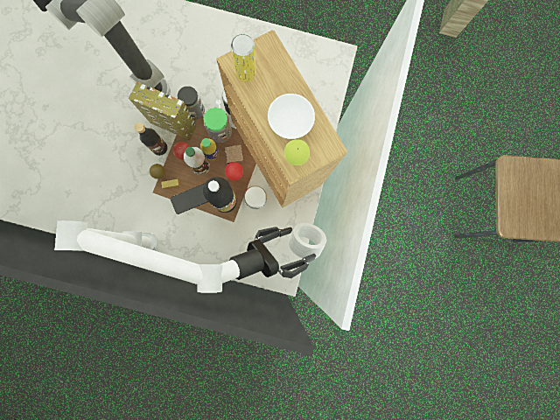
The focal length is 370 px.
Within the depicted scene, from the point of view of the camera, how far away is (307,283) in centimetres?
181.0

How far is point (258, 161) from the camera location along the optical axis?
1400 millimetres

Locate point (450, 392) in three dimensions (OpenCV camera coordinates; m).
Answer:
(1.034, 1.108, 2.218)

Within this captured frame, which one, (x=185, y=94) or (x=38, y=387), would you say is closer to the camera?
(x=185, y=94)

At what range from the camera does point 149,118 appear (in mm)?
1335

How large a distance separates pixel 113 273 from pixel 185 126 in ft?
1.807

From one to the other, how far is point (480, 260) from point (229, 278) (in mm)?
2006

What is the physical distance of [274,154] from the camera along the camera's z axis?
0.935 m

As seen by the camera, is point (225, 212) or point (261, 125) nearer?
point (261, 125)

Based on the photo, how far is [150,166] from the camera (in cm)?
134.3

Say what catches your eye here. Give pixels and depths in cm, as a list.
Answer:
- box (163, 110): 118.0 cm
- jar (192, 101): 127.8 cm
- bottle (220, 194): 111.2 cm

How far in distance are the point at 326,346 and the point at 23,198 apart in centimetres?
174.9

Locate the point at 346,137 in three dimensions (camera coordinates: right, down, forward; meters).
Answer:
(0.325, -0.355, 1.797)

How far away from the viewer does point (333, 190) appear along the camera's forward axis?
5.715 ft

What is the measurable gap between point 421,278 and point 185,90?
5.910ft

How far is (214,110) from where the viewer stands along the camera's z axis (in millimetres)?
1278

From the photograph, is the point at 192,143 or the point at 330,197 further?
the point at 330,197

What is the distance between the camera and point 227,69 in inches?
37.71
